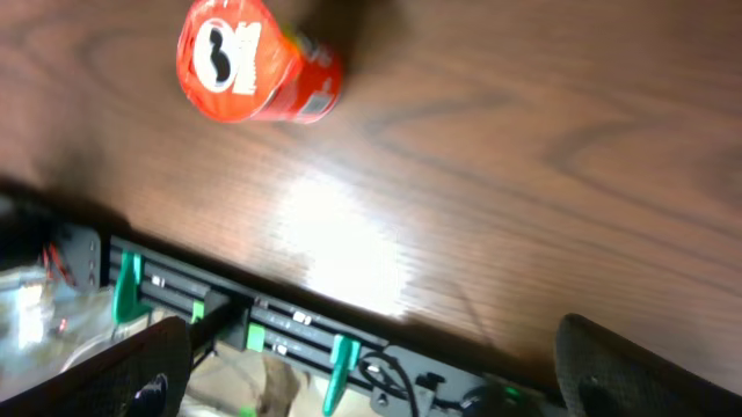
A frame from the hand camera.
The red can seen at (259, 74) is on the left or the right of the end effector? Left
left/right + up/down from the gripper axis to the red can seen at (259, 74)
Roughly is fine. 2 in left, 2 in up
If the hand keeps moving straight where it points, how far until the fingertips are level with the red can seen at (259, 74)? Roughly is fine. 6 in
